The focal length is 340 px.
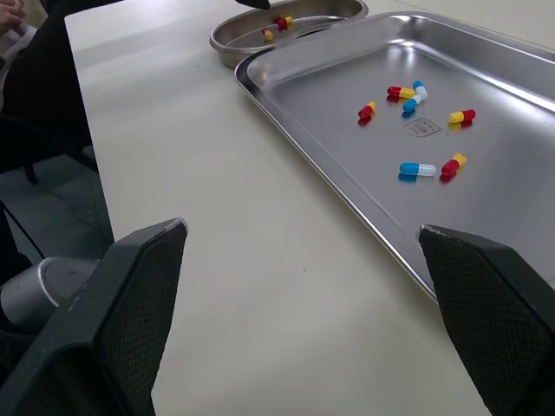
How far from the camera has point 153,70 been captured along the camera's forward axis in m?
0.387

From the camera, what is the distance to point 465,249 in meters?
0.080

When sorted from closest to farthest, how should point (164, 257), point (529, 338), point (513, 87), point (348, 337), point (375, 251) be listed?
point (529, 338) → point (164, 257) → point (348, 337) → point (375, 251) → point (513, 87)

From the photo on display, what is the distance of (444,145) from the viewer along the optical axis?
23.4 cm

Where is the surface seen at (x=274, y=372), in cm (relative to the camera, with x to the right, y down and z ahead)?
(-0.1, 7.1, 14.8)

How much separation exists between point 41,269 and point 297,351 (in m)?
0.312

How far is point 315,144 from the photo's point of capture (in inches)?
8.89

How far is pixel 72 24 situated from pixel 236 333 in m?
0.638

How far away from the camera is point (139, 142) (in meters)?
0.288

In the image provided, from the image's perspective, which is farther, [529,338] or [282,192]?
[282,192]

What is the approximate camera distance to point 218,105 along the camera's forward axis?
315mm

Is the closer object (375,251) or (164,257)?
(164,257)

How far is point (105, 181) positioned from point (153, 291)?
0.700 ft

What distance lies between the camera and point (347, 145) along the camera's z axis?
24.7 cm

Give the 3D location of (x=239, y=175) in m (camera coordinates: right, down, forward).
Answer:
(-0.027, -0.025, 0.242)

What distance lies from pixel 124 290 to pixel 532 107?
304 millimetres

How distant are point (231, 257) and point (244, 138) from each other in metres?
0.118

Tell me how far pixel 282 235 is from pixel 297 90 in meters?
0.165

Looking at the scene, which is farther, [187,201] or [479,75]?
[479,75]

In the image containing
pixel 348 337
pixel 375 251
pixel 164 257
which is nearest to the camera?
pixel 164 257

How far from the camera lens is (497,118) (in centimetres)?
24.7

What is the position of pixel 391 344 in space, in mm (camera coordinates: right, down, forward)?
(51, 60, 149)

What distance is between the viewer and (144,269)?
71mm
